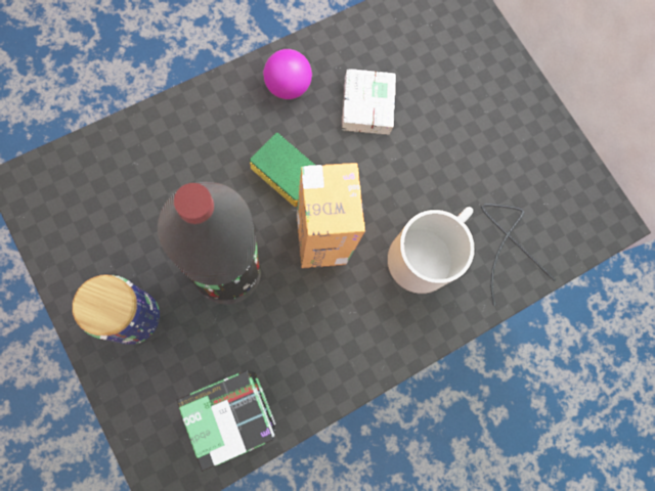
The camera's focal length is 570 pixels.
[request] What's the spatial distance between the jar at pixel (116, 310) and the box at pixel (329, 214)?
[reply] 9.9 inches.
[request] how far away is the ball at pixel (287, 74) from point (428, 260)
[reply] 12.5 inches.
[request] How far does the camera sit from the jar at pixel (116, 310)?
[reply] 24.1 inches.
